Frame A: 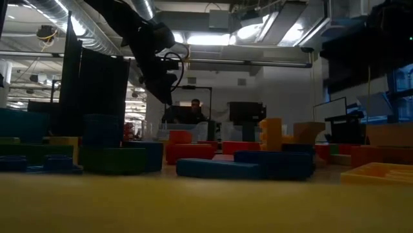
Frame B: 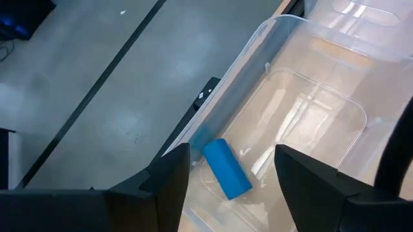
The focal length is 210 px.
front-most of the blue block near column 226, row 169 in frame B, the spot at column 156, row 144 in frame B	The blue block near column 226, row 169 in frame B.
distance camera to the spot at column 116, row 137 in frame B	140.5 centimeters.
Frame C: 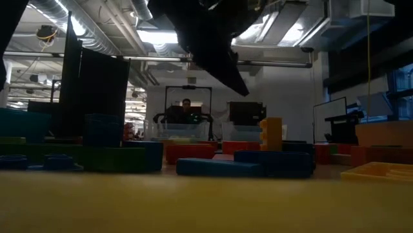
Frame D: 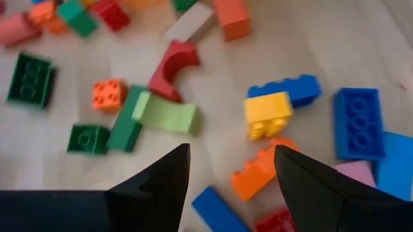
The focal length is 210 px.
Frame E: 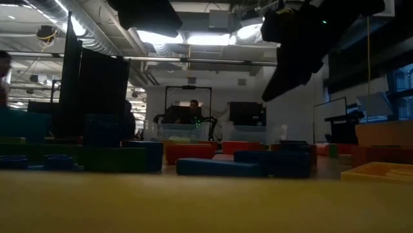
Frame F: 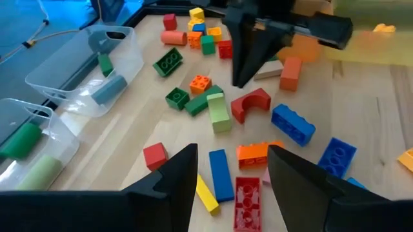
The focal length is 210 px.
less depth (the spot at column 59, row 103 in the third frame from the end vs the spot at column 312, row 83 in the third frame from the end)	The spot at column 312, row 83 in the third frame from the end.
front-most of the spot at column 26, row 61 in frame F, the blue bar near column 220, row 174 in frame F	The blue bar near column 220, row 174 in frame F.
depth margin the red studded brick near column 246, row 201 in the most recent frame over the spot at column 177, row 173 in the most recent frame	18.6 centimeters.
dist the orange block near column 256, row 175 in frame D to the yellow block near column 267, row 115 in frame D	5.4 centimeters.
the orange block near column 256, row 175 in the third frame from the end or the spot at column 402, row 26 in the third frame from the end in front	The orange block near column 256, row 175 in the third frame from the end.
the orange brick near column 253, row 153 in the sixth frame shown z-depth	28.4 centimeters.
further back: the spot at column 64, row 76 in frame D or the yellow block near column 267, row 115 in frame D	The spot at column 64, row 76 in frame D.
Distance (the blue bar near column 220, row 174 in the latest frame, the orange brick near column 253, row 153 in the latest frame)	5.5 centimeters.
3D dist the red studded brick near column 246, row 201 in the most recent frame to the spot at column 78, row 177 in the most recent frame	26.8 centimeters.
